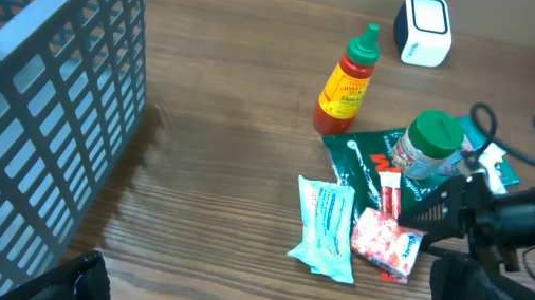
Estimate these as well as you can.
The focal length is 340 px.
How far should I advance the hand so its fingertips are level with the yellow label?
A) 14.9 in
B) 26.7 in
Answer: A
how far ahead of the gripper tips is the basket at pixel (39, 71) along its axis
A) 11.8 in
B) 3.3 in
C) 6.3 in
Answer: C
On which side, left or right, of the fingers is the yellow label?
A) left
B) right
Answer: B
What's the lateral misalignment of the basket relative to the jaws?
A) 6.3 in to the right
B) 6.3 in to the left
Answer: B
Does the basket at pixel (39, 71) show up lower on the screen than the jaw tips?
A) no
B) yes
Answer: A
